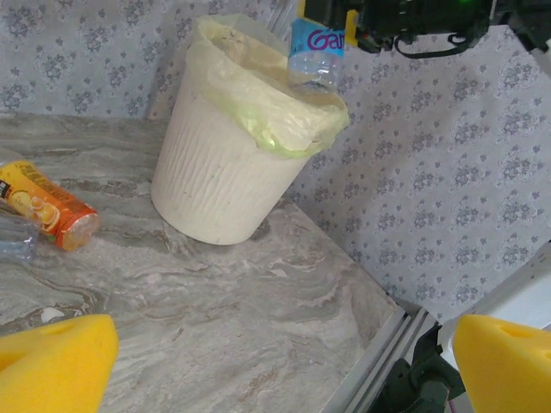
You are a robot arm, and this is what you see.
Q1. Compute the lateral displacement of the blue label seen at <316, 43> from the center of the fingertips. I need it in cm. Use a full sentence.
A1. The left/right gap between the gripper fingers and the blue label seen at <316, 43> measures 4.0 cm right.

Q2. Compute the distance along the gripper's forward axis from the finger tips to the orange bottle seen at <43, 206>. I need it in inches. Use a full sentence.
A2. The approach-axis offset between the TCP and the orange bottle seen at <43, 206> is 12.0 in.

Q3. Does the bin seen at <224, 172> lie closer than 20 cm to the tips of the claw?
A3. no

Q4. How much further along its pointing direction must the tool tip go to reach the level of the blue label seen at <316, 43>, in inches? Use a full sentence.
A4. Ignoring sideways offset, the blue label seen at <316, 43> is ahead of the fingertips along the gripper's axis by 15.8 in.

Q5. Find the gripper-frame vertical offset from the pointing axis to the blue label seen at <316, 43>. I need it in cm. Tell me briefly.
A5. It's 7.5 cm up in the gripper's frame.

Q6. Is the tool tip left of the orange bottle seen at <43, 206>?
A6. no

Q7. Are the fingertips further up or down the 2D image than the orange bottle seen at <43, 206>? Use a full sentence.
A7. In the 2D image, the fingertips appear further down.

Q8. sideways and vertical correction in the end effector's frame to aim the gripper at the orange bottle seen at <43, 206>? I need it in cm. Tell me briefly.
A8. The gripper should go 30.1 cm left and 10.9 cm down.

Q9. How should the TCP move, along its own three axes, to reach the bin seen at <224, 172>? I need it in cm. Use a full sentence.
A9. The gripper should go 8.8 cm left, 9.8 cm down and 40.3 cm forward.

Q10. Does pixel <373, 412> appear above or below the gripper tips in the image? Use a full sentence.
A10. In the image, pixel <373, 412> is below the gripper tips.

